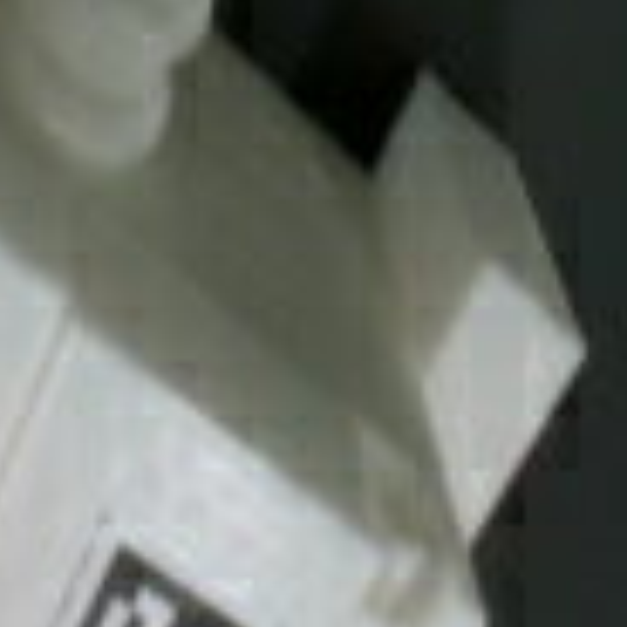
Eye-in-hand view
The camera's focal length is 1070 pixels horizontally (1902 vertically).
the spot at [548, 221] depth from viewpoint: 200 mm
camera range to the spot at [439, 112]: 177 mm
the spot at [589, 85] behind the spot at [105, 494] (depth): 68 mm
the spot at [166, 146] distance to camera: 141 mm
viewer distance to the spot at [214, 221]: 140 mm
